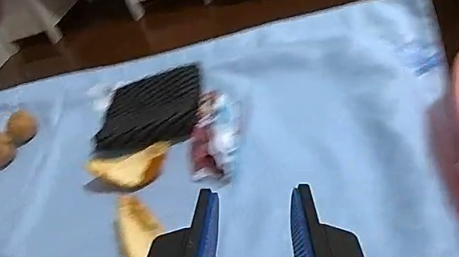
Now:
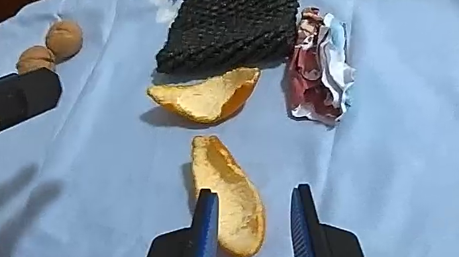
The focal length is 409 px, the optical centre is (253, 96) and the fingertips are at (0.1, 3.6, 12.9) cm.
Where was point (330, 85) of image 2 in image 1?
[215, 153]
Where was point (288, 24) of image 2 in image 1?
[192, 106]
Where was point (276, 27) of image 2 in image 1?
[183, 109]
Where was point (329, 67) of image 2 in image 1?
[214, 139]
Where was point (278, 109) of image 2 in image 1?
[184, 173]
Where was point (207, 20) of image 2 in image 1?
[133, 106]
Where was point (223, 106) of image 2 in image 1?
[143, 174]
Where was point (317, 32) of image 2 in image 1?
[211, 111]
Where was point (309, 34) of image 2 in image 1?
[207, 113]
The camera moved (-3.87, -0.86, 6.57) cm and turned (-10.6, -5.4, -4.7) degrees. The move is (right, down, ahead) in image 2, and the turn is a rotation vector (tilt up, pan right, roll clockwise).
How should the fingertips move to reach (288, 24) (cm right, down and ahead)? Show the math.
In image 1: (192, 106)
Lens distortion: small
Without the rotation = (192, 106) rotated by (10.6, 5.4, 4.7) degrees = (233, 27)
Disparity in x = 233 - 288 = -55 px
Pixels from centre = 233 - 253 = -20 px
Depth = (focal length * move right - pixels from centre * move ahead) / disparity = (409 * (-3.87) - (-20) * 6.57) / (-55) = (-1582.83 - (-131.4)) / (-55) = -1451.43 / (-55) = 26.4 cm
Right of the camera = (x - centre x) * depth / focal length = (288 - 253) * 26.4 / 409 = 2.3 cm
Down from the camera = (y - centre y) * depth / focal length = (24 - 96) * 26.4 / 409 = -4.6 cm
Offset = (right, down, depth) - fingertips = (2.3, -4.6, 26.4) - (0.1, 3.6, 12.9) = (2.2, -8.2, 13.5) cm
Between the fingers? no
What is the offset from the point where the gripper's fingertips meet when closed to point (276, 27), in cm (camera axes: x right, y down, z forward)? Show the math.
In image 1: (183, 109)
Lens distortion: small
Without the rotation = (183, 109) rotated by (10.6, 5.4, 4.7) degrees = (224, 29)
Disparity in x = 224 - 276 = -52 px
Pixels from centre = 224 - 253 = -29 px
Depth = (focal length * move right - pixels from centre * move ahead) / disparity = (409 * (-3.87) - (-29) * 6.57) / (-52) = (-1582.83 - (-190.53)) / (-52) = -1392.3 / (-52) = 26.8 cm
Right of the camera = (x - centre x) * depth / focal length = (276 - 253) * 26.8 / 409 = 1.5 cm
Down from the camera = (y - centre y) * depth / focal length = (27 - 96) * 26.8 / 409 = -4.5 cm
Offset = (right, down, depth) - fingertips = (1.5, -4.5, 26.8) - (0.1, 3.6, 12.9) = (1.4, -8.1, 13.9) cm
Between the fingers? no
